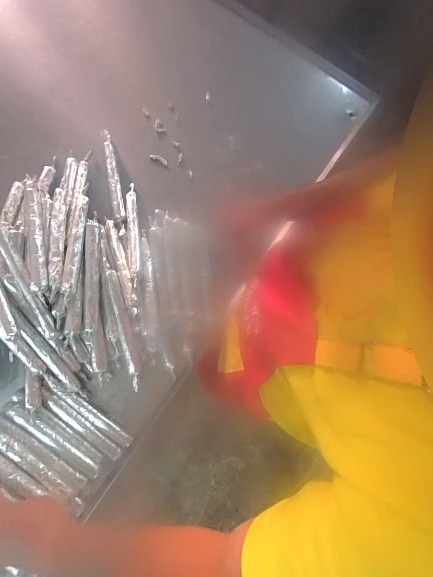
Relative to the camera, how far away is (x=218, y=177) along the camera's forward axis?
0.79m

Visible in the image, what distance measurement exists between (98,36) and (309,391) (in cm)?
104.1

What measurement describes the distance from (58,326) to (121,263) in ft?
0.57

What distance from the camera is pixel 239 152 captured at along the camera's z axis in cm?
78.4

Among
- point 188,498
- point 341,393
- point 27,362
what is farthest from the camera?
point 188,498

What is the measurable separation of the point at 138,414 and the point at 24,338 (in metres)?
0.28

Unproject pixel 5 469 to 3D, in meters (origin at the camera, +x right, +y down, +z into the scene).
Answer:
(-0.371, 0.319, 0.494)

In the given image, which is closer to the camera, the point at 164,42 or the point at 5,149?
the point at 5,149

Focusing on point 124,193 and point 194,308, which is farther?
point 124,193

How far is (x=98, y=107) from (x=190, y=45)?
310mm

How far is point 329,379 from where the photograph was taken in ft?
0.91

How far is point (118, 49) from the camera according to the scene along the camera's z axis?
81.7 centimetres

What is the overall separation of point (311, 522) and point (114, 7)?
119.1 centimetres

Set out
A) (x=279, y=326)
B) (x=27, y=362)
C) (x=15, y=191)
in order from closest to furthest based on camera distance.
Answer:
(x=279, y=326) → (x=27, y=362) → (x=15, y=191)

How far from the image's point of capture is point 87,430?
1.900 ft

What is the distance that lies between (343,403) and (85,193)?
0.64 m

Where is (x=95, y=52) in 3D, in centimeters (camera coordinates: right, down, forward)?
(-33.4, -64.8, 81.9)

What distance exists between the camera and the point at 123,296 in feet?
1.97

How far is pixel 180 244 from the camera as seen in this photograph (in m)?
0.68

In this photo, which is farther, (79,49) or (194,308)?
(79,49)

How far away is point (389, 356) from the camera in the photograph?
9.36 inches

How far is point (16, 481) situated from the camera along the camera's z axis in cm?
48.8

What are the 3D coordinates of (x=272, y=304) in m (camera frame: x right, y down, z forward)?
(0.073, 0.021, 0.387)
